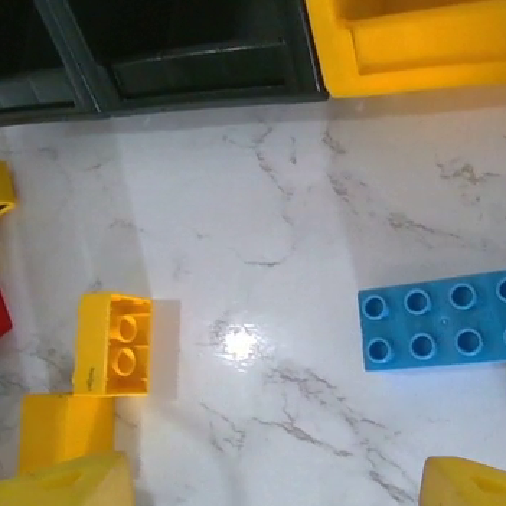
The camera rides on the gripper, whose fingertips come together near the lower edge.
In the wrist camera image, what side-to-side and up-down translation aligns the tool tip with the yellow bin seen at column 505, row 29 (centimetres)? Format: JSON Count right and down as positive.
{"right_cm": 7.6, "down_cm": -6.4}

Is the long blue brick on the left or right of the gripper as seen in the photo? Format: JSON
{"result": "right"}

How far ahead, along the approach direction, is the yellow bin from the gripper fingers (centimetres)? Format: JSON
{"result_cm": 13.6}

